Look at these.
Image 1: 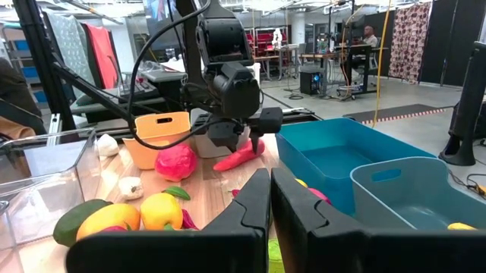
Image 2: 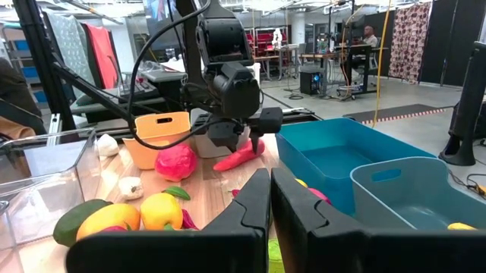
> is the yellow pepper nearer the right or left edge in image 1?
left
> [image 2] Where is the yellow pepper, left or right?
left
